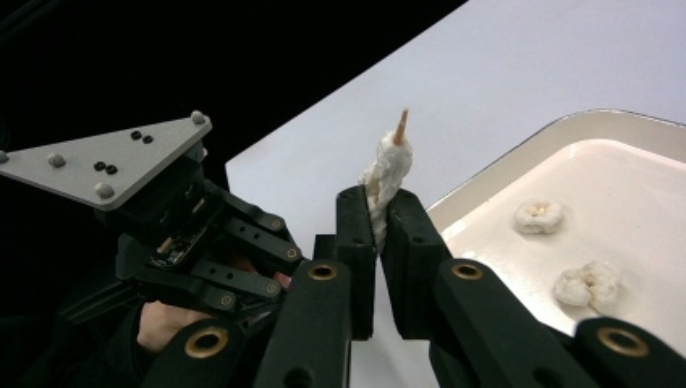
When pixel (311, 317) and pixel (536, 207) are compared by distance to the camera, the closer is pixel (311, 317).
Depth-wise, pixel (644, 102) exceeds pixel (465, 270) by 15.1 centimeters.
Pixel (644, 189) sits 18.1 centimeters from the camera.
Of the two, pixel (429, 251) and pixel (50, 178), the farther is pixel (50, 178).
